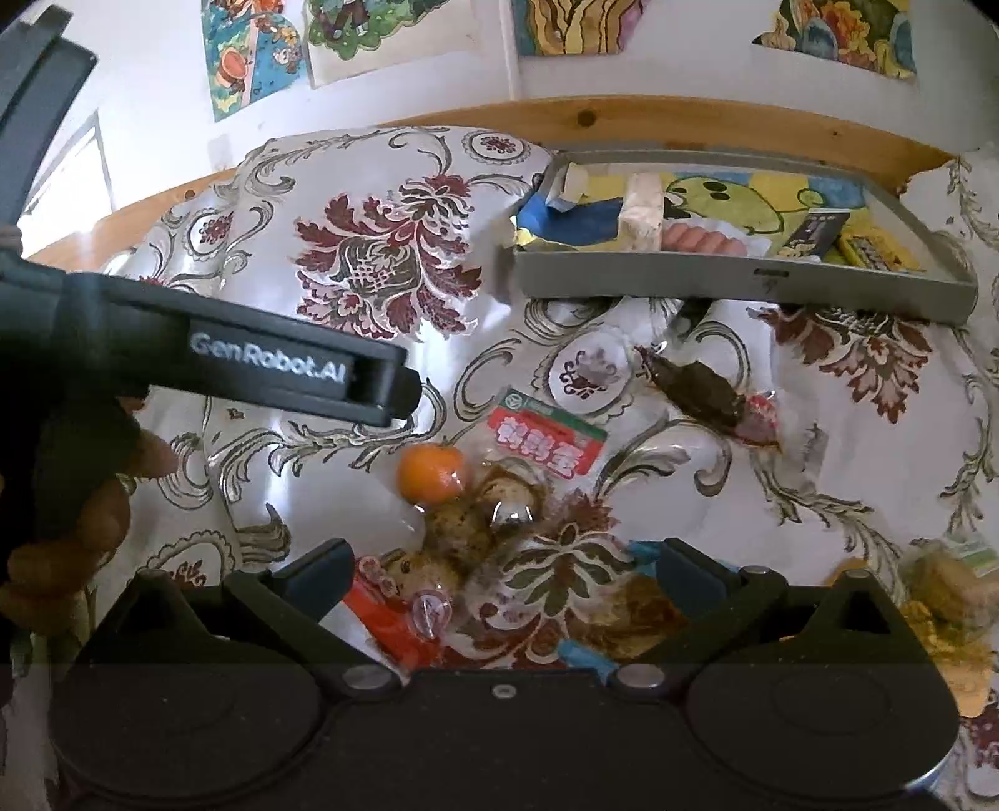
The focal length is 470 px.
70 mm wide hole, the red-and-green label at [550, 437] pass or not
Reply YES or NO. YES
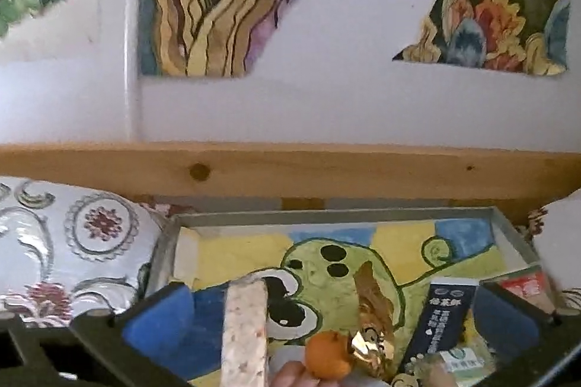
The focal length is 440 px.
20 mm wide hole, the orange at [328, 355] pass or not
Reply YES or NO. NO
